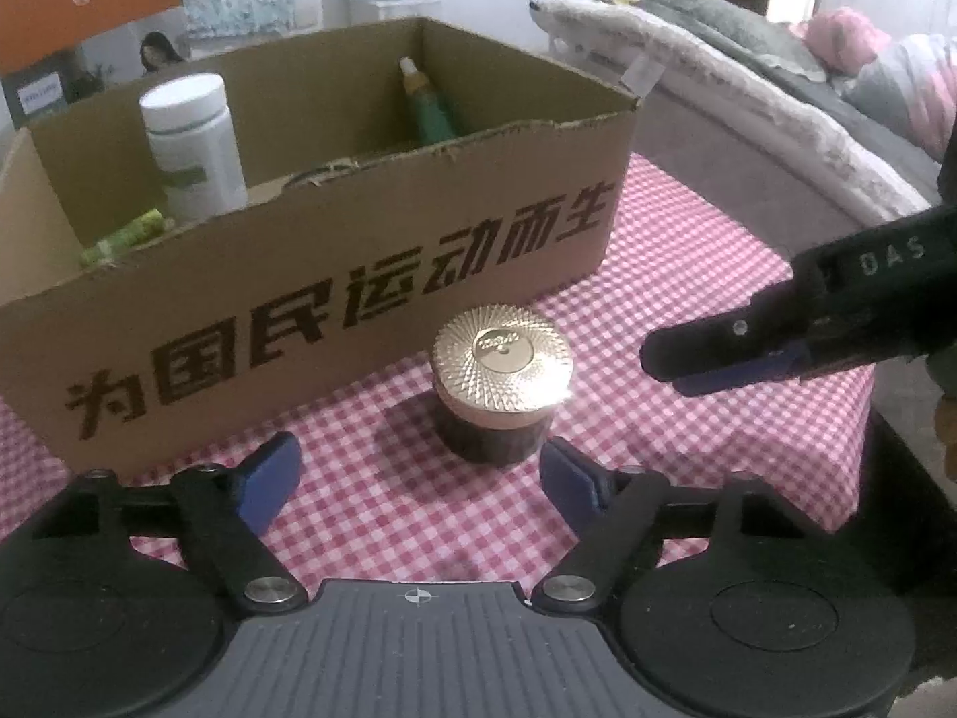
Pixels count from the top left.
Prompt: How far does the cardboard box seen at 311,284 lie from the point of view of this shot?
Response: 18.0 cm

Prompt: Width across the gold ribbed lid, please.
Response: 5.5 cm

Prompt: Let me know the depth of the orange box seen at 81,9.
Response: 68.6 cm

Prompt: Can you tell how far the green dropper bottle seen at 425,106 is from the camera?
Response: 34.3 cm

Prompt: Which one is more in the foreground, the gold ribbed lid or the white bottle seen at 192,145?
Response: the gold ribbed lid

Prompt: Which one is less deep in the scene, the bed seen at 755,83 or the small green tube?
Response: the small green tube

